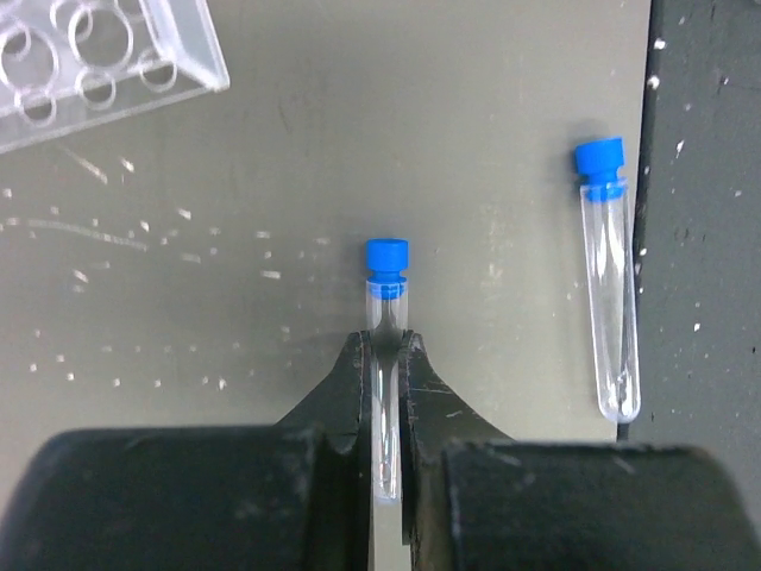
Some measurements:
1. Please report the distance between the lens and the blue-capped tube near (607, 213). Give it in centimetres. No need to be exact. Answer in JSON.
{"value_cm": 14}
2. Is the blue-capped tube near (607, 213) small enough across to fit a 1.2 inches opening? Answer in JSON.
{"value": true}
